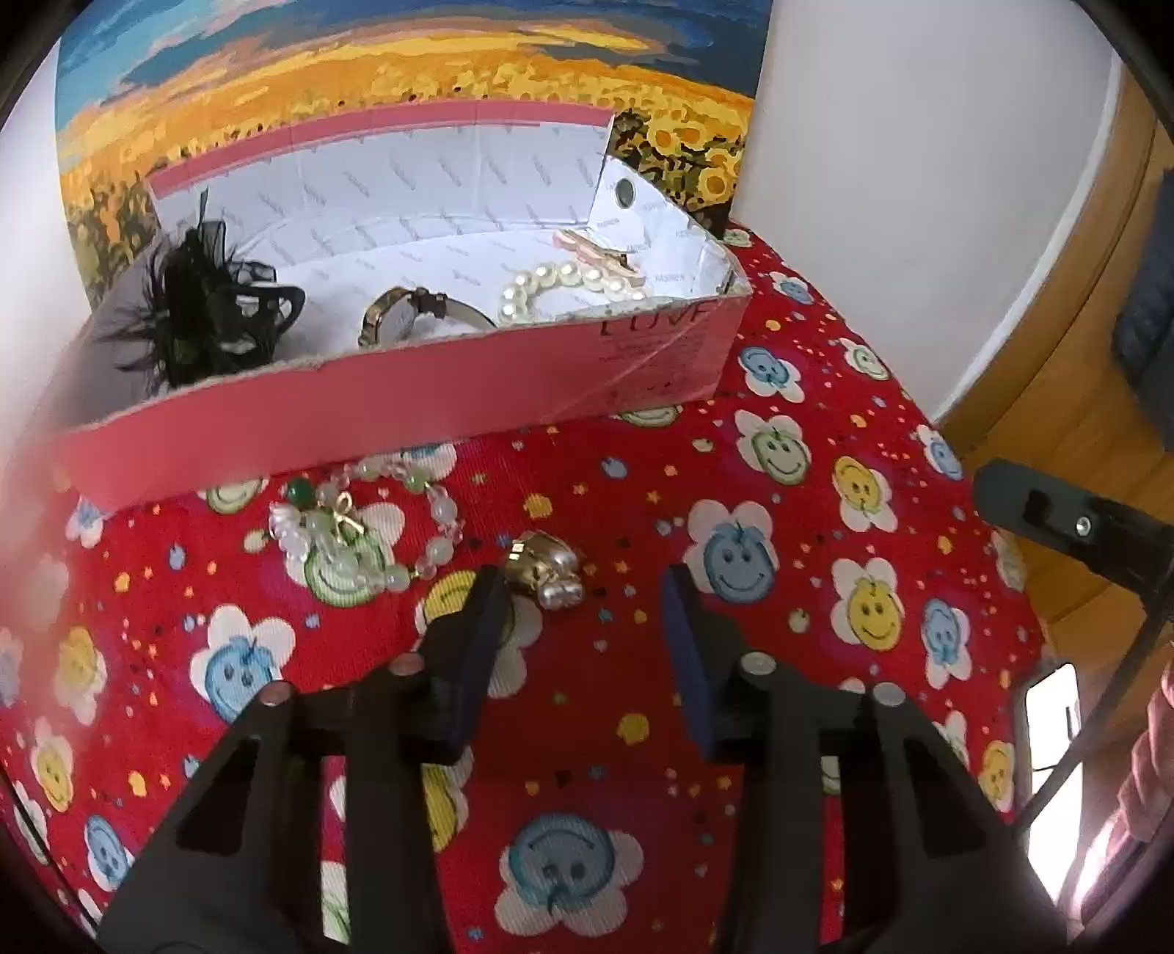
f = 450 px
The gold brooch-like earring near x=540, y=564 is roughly 17 millimetres across.
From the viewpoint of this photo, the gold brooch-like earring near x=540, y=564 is 123 millimetres away.
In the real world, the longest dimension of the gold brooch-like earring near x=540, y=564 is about 26 millimetres.
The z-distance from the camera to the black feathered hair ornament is 112 millimetres.
